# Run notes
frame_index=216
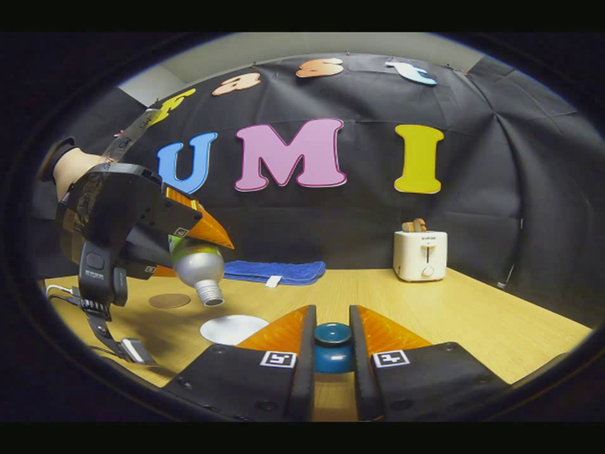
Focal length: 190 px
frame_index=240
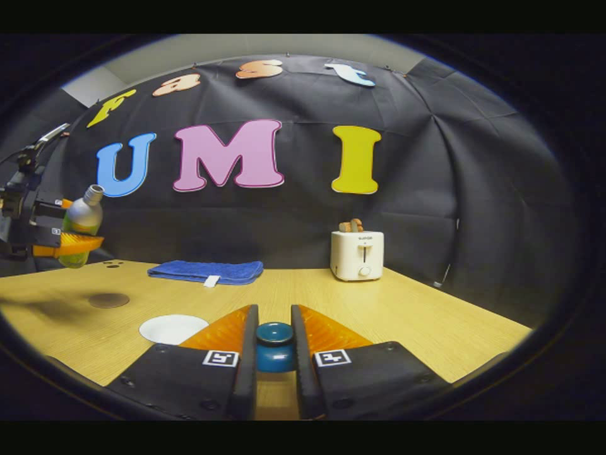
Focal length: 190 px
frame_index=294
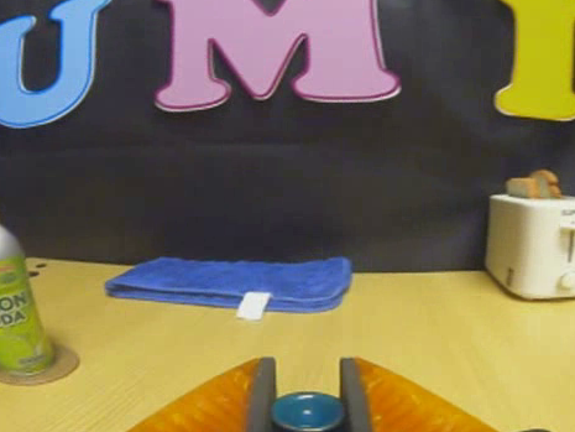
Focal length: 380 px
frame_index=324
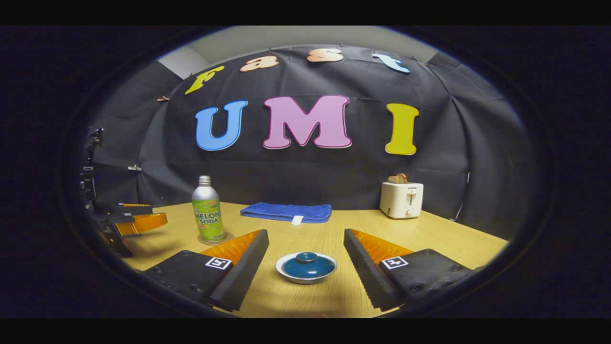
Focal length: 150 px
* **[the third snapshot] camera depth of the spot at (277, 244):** 63 cm
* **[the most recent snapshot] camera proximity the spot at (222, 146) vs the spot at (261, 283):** the spot at (261, 283)
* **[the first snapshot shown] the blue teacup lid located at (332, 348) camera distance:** 9 cm
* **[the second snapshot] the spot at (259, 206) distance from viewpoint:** 60 cm
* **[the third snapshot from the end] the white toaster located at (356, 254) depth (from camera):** 49 cm
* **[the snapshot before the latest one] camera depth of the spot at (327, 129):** 55 cm
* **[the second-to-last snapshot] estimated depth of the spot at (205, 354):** 34 cm
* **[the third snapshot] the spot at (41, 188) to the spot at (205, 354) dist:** 55 cm
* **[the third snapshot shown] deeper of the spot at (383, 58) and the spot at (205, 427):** the spot at (383, 58)
